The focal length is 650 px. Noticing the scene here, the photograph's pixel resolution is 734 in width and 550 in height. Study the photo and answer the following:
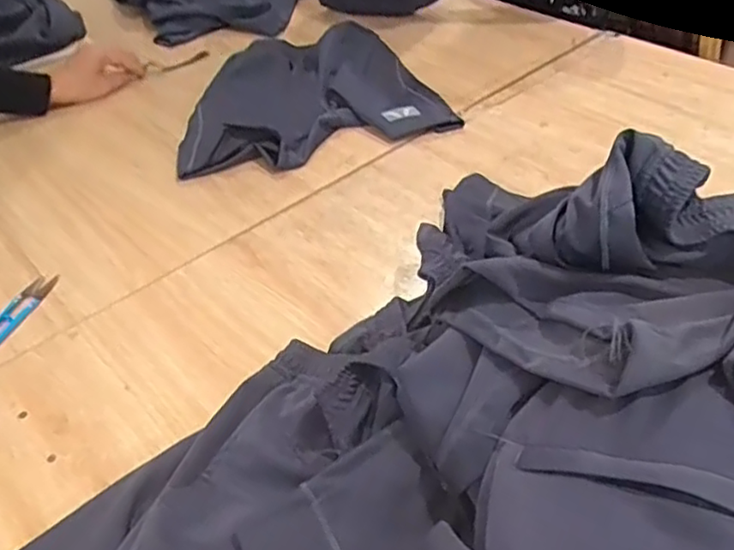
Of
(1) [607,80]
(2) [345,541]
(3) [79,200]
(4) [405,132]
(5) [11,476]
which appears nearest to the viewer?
(2) [345,541]

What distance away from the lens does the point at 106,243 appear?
2.614ft

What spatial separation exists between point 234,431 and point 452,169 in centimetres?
48.5

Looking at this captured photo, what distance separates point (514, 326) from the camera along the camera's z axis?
1.521ft

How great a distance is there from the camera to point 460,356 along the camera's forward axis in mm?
469

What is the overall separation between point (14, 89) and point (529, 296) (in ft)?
3.961

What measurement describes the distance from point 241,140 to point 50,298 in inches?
12.99

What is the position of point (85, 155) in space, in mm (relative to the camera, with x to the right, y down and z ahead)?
(-395, -168, 915)

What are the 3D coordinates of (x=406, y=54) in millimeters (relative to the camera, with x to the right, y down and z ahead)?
(69, -388, 1157)

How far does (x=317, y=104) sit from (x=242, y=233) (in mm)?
280

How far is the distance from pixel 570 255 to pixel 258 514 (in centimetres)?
29.5

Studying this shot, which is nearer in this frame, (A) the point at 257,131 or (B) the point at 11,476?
(B) the point at 11,476

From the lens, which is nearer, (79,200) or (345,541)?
(345,541)

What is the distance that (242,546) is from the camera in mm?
474

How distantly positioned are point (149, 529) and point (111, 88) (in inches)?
31.64

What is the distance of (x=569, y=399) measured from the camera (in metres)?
0.395

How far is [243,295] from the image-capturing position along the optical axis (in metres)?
0.724

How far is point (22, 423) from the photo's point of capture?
609 mm

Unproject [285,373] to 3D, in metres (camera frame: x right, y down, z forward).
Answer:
(-0.073, 0.089, 0.590)

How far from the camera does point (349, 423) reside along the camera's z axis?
50.9 centimetres

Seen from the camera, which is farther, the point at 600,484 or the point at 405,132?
the point at 405,132

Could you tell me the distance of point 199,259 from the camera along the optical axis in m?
0.777

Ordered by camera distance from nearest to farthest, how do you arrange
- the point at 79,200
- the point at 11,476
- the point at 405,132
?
1. the point at 11,476
2. the point at 79,200
3. the point at 405,132
